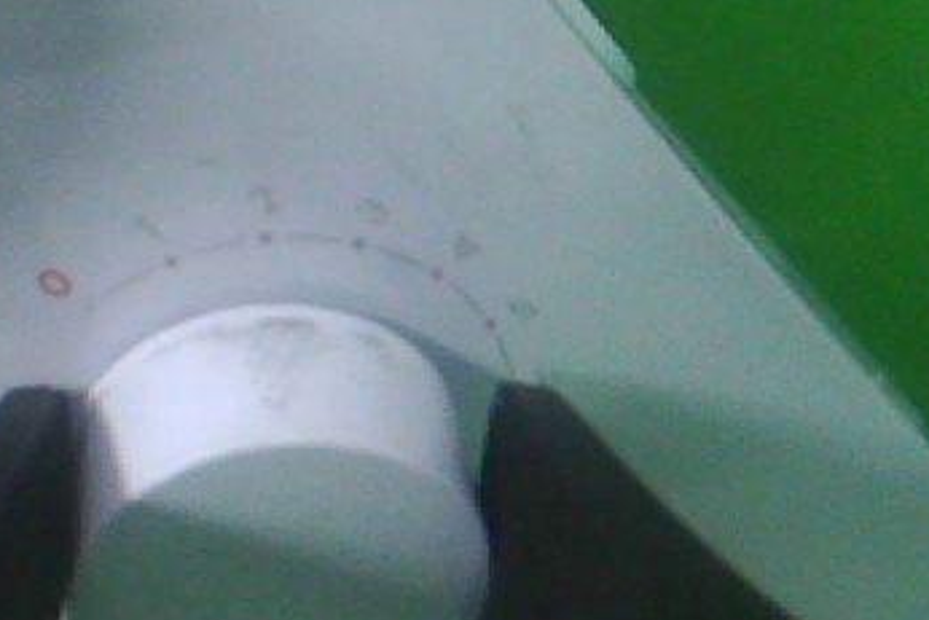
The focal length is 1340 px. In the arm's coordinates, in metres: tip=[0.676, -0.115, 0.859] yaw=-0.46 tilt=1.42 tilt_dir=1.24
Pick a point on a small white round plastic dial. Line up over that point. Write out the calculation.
Small white round plastic dial: at (264, 548)
Where the gripper would land: (274, 489)
Error right in the image ≈ 0.003 m
Error up in the image ≈ -0.013 m
Image right, in the arm's axes = (cos(yaw), sin(yaw)) = (cos(-0.46), sin(-0.46)) = (0.896, -0.444)
Image up, in the arm's axes = (-sin(yaw), cos(yaw)) = (0.444, 0.896)
Move = error right × image right + error up × image up = 0.003 × (0.896, -0.444) + (-0.013) × (0.444, 0.896) = (-0.003, -0.013) m
New position = tip + move = (0.676, -0.115) + (-0.003, -0.013) = (0.673, -0.128) m
Length of the move = √((-0.003)² + (-0.013)²) = 0.013 m
Lined up to begin with (within 0.02 m)? 0.013 < 0.02, so yes
